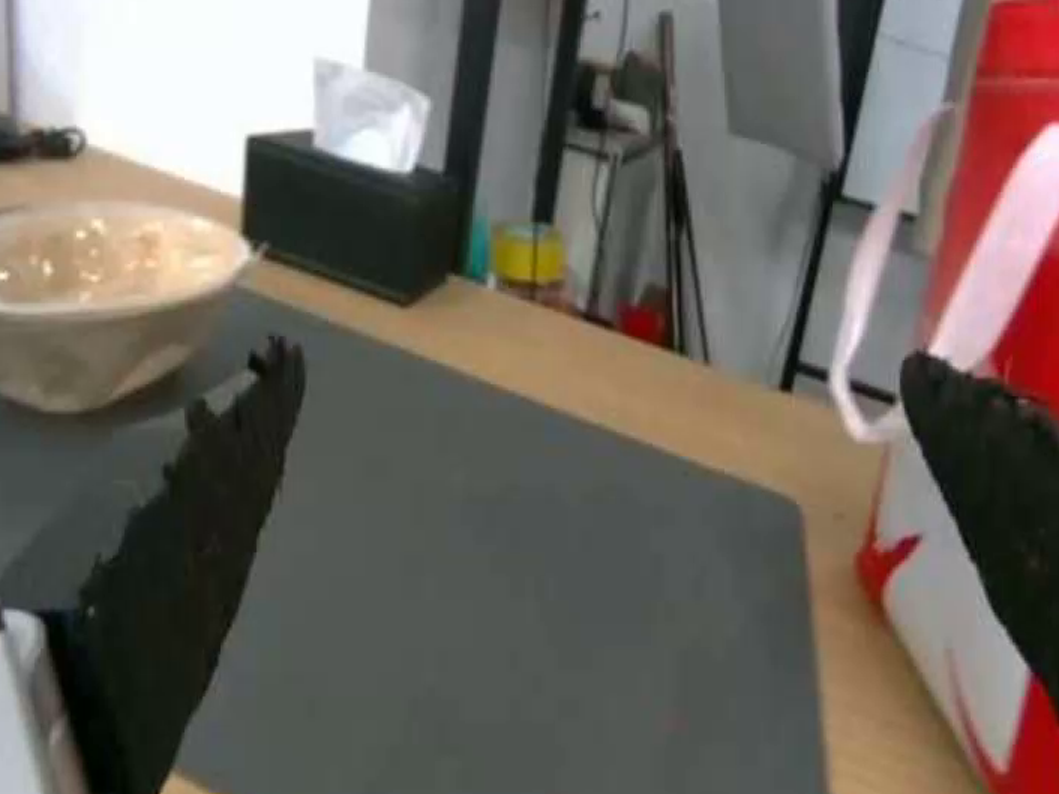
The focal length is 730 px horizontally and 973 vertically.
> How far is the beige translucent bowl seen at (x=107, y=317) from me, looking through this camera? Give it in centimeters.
about 41.9 cm
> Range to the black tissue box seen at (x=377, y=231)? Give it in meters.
about 0.769 m
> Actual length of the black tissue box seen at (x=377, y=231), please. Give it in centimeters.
about 24.2 cm
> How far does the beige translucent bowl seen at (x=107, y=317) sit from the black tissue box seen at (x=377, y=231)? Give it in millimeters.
about 368 mm
